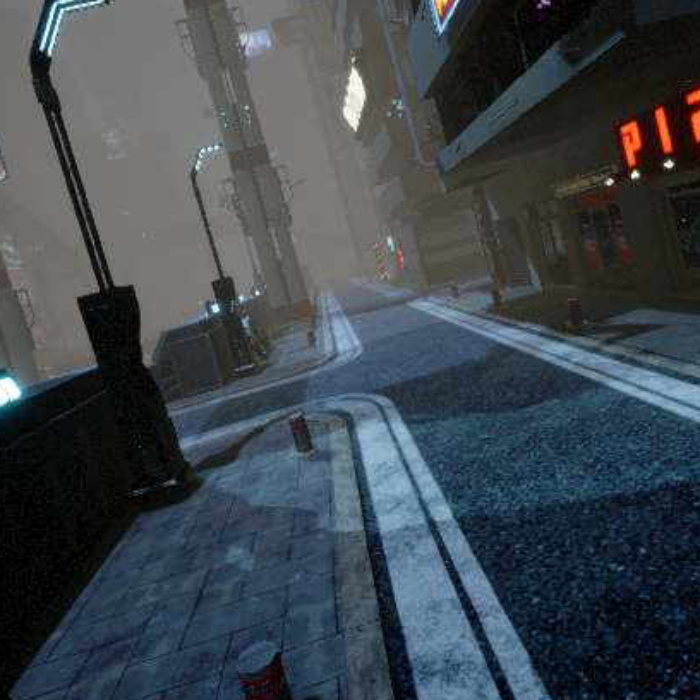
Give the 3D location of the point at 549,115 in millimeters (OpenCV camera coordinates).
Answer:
(4195, -4922, 10897)

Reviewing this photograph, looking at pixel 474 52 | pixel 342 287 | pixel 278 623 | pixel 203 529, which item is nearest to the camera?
pixel 278 623

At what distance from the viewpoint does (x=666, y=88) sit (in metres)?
8.95

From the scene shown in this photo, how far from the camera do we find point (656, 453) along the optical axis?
5.29 m

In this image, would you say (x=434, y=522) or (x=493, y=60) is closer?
(x=434, y=522)

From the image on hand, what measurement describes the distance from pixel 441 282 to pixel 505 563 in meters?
26.6

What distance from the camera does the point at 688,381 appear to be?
6.82 m

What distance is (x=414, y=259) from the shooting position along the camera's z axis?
32525 millimetres

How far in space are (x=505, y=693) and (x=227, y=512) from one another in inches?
175

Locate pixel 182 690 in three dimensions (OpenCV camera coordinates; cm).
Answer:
(-115, 234, 413)

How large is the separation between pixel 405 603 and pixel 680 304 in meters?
8.97

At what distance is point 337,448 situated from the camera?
26.5ft

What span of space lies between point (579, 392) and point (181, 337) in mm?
11553

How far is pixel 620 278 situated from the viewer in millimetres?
12743

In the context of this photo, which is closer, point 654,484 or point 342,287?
point 654,484

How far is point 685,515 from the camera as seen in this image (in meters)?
4.26

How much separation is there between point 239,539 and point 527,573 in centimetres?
322

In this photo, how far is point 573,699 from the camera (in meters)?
3.08

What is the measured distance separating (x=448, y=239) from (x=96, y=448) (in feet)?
84.3

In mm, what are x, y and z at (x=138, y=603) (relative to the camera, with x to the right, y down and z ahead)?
(-1970, 2336, 5506)

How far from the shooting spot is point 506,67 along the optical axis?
29.2 ft

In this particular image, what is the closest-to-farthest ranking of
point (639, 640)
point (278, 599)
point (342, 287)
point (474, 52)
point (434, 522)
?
point (639, 640) < point (278, 599) < point (434, 522) < point (474, 52) < point (342, 287)

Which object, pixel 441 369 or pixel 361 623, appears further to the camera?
pixel 441 369
